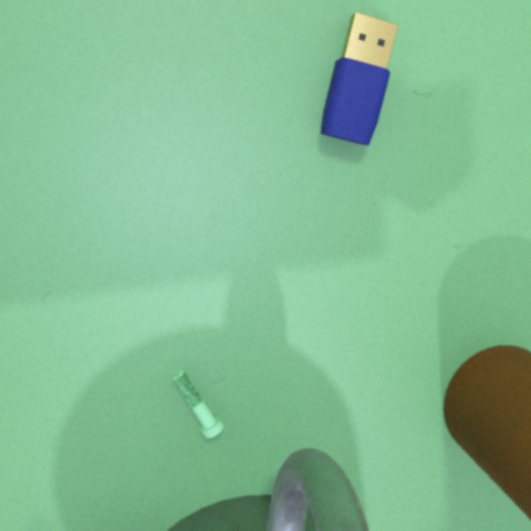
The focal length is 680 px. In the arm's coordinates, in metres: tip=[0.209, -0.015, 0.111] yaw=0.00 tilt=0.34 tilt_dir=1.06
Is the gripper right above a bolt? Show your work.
Bolt: at (198, 405)
Where the gripper would land: (245, 358)
Error right in the image ≈ -0.014 m
Error up in the image ≈ -0.011 m
Image right, in the arm's axes = (cos(yaw), sin(yaw)) = (cos(0.00), sin(0.00)) = (1.000, 0.000)
Image up, in the arm's axes = (-sin(yaw), cos(yaw)) = (0.000, 1.000)
Move = error right × image right + error up × image up = -0.014 × (1.000, 0.000) + (-0.011) × (0.000, 1.000) = (-0.014, -0.011) m
Target = tip + move = (0.209, -0.015) + (-0.014, -0.011) = (0.195, -0.026) m
Length of the move = √((-0.014)² + (-0.011)²) = 0.018 m
Lined up (within 0.02 m)? 0.018 < 0.02, so yes
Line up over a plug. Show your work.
Plug: at (358, 81)
Where the gripper would land: (245, 358)
Error right in the image ≈ 0.030 m
Error up in the image ≈ 0.076 m
Image right, in the arm's axes = (cos(yaw), sin(yaw)) = (cos(0.00), sin(0.00)) = (1.000, 0.000)
Image up, in the arm's axes = (-sin(yaw), cos(yaw)) = (0.000, 1.000)
Move = error right × image right + error up × image up = 0.030 × (1.000, 0.000) + 0.076 × (0.000, 1.000) = (0.030, 0.076) m
Target = tip + move = (0.209, -0.015) + (0.030, 0.076) = (0.239, 0.061) m
Length of the move = √(0.030² + 0.076²) = 0.082 m
Lined up already (within 0.02 m)? 0.082 ≥ 0.02, so no
